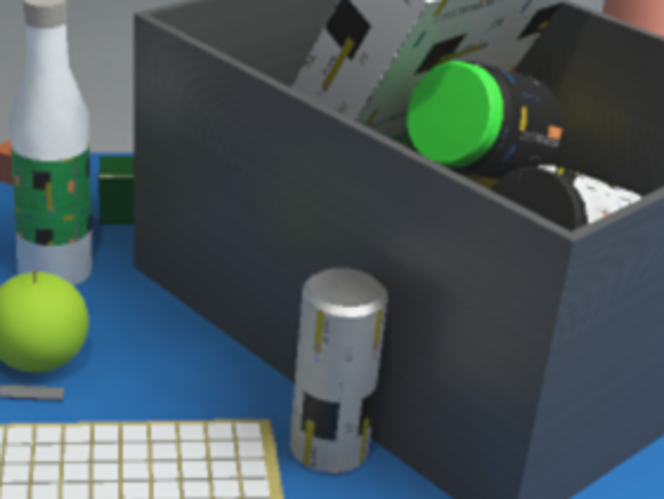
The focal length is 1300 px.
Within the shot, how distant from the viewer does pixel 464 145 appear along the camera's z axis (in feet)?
2.99

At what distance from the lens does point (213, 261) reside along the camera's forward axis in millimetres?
972

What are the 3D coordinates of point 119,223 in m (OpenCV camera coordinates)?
(-0.185, -0.023, 1.115)

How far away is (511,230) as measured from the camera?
2.436ft

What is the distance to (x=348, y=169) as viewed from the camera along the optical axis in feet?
2.72

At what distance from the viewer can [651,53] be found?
0.99 m

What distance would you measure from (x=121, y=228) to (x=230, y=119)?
24.9 cm

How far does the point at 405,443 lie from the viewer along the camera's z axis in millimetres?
872

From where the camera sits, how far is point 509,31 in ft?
3.24

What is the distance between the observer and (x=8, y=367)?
3.053 ft

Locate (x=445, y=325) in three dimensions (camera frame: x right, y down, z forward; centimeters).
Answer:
(7.0, 4.7, 80.7)

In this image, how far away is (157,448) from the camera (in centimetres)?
84.4

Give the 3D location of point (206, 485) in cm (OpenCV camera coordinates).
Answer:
(-8.0, 15.0, 81.7)
